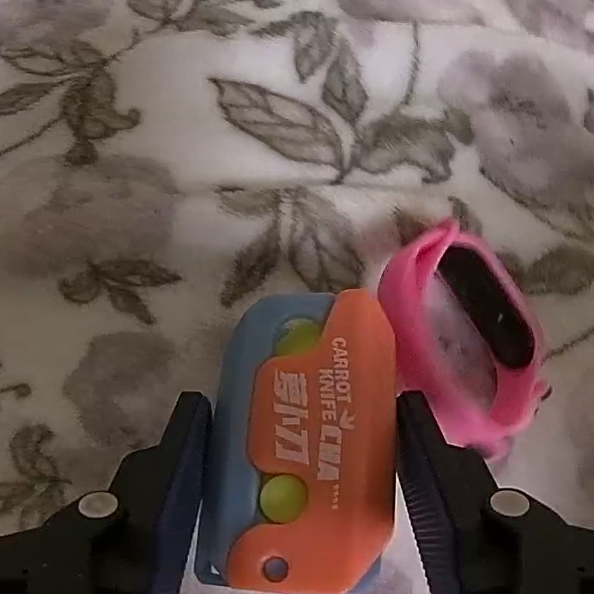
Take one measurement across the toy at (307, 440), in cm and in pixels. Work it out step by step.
True span ≈ 3.8 cm
Edges: (213, 430), (393, 449)
Apparent span = sqrt((393 - 213)^2 + (449 - 430)^2) = 181 px
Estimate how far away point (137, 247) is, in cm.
15.3
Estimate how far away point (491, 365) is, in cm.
15.3
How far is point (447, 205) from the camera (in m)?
0.169
